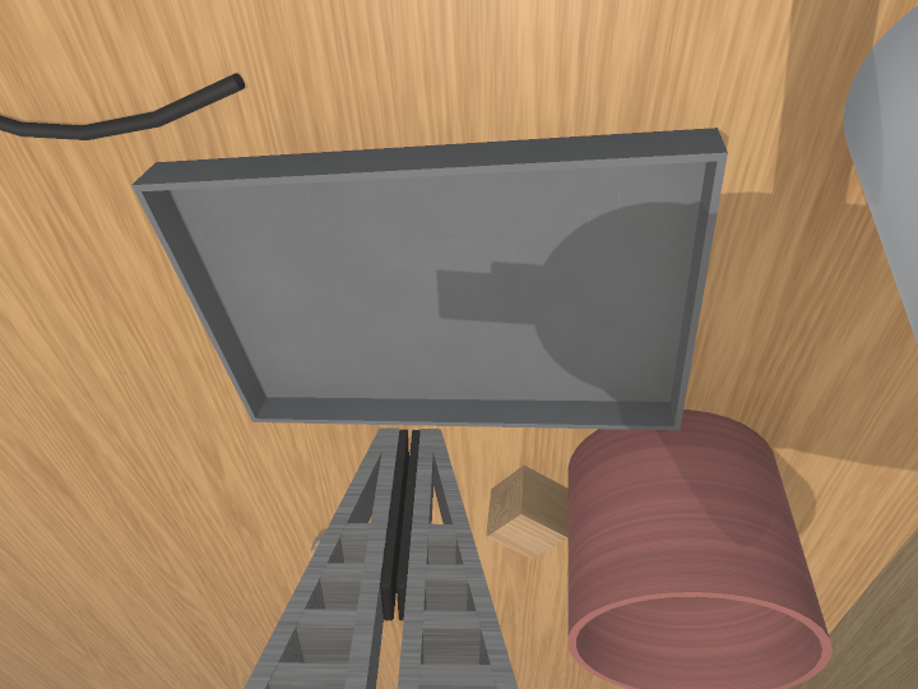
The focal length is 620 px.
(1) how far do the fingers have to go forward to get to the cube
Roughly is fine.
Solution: 8 cm.
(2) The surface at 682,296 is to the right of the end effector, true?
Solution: Yes.
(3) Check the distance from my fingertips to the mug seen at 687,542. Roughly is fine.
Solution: 12 cm.
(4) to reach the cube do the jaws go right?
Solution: Yes.
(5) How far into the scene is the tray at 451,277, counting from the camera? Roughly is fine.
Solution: 21 cm.
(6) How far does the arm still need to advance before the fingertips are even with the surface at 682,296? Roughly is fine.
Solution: 8 cm.
